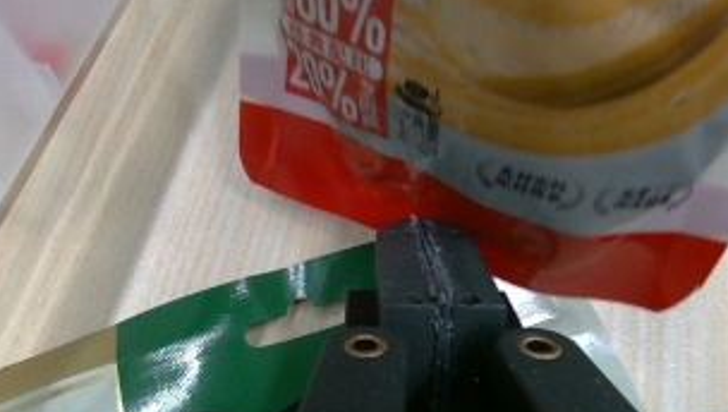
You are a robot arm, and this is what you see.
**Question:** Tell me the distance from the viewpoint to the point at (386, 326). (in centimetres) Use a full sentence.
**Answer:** The camera sees the point at (386, 326) at a depth of 7.3 cm.

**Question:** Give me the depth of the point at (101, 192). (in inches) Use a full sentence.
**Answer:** The point at (101, 192) has a depth from the camera of 4.7 in.

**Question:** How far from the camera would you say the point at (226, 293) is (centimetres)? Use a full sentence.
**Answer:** The z-distance from the camera to the point at (226, 293) is 11.0 cm.

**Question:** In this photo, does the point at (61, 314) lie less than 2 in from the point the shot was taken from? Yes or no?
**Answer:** no

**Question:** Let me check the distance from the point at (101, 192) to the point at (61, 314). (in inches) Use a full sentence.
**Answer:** The distance from the point at (101, 192) to the point at (61, 314) is 1.1 in.

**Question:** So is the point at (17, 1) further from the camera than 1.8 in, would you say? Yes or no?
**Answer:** yes

